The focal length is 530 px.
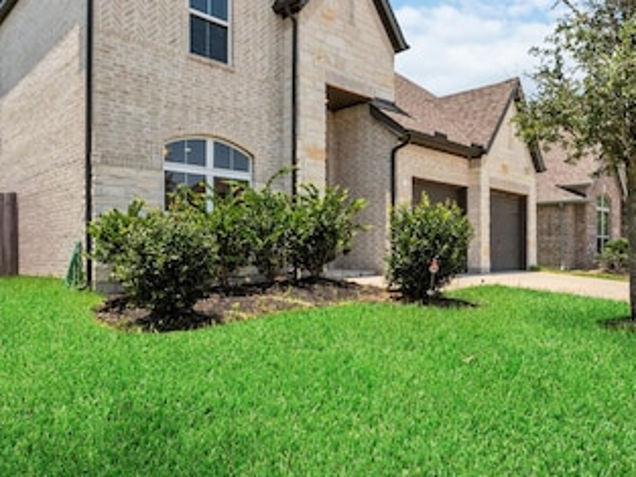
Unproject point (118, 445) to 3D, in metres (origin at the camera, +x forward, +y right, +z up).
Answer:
(3.53, -1.36, -1.41)

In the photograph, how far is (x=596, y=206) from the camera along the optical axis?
72.5 feet

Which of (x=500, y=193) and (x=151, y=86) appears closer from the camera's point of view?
(x=151, y=86)

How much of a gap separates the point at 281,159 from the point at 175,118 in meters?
2.82

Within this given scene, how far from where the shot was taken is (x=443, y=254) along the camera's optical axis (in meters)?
8.71

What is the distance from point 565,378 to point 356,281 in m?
6.92

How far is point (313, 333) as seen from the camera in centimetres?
659

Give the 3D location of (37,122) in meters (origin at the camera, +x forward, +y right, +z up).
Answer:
(11.24, -6.04, 2.48)

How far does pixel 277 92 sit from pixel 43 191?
555cm

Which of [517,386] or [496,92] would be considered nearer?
[517,386]

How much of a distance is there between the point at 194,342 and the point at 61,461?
2904 mm

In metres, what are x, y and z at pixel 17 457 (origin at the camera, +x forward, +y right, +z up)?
(3.30, -1.92, -1.40)

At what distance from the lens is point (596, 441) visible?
12.4 ft

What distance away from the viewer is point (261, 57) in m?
12.1

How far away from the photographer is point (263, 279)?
1098 cm

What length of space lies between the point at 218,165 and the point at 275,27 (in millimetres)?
3792

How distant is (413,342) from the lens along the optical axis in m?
6.35

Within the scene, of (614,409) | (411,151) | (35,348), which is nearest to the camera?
(614,409)

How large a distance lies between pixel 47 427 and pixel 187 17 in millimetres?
9149

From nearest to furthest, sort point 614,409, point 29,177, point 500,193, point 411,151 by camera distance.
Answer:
point 614,409
point 29,177
point 411,151
point 500,193

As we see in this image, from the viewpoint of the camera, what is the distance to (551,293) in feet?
36.9

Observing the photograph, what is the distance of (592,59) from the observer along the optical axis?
755 centimetres

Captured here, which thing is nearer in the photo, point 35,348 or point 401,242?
point 35,348
